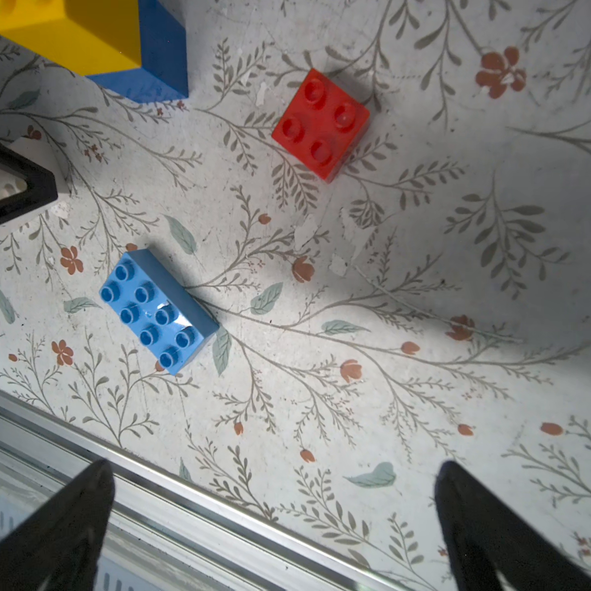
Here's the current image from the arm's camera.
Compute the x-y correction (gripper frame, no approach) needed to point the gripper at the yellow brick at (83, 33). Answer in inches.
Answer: 2.7 left / 4.4 up
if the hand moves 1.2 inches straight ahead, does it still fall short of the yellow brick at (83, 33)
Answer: yep
